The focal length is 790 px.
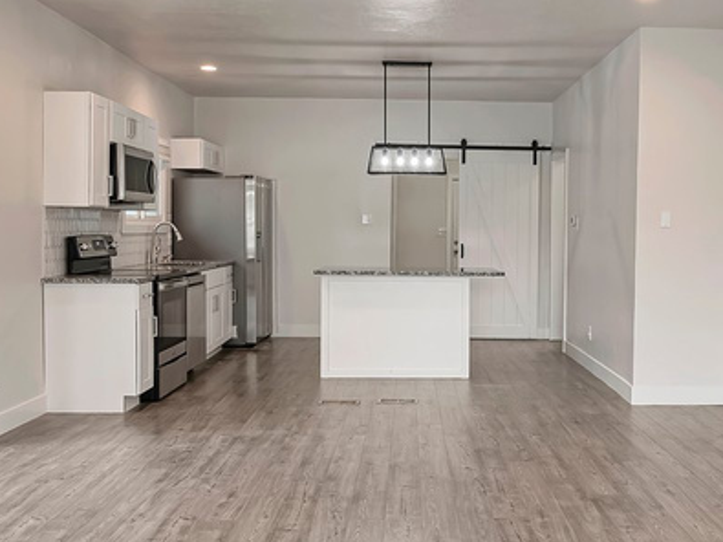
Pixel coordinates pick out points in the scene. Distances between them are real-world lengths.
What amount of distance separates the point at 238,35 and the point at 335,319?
2410 mm

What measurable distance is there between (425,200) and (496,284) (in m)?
1.25

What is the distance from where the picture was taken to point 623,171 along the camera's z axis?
5.83 meters

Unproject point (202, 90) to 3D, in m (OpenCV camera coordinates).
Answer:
(-1.62, -1.90, 8.49)

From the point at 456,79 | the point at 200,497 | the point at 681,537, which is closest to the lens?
the point at 681,537

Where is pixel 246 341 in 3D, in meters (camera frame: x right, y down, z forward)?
(-1.14, 0.71, 8.38)

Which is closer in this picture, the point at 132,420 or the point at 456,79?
the point at 132,420

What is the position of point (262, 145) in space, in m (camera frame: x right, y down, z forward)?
(-1.05, -1.40, 8.92)

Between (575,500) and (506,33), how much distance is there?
3421 millimetres

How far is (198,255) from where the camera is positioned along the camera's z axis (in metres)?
8.07

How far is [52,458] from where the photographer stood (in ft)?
14.9

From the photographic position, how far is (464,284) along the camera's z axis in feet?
21.7

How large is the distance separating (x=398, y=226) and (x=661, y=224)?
12.5ft

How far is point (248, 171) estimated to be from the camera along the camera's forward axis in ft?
29.4

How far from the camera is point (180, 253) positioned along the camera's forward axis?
26.6 ft

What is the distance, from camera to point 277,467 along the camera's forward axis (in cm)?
429

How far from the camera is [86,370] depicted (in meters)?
5.56

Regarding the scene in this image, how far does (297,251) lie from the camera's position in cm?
899

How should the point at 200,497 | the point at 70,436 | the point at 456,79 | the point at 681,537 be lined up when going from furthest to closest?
the point at 456,79, the point at 70,436, the point at 200,497, the point at 681,537

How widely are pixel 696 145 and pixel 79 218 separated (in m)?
4.52

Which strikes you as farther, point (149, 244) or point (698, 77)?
point (149, 244)

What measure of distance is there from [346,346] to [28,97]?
305cm

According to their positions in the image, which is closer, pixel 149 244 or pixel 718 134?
pixel 718 134
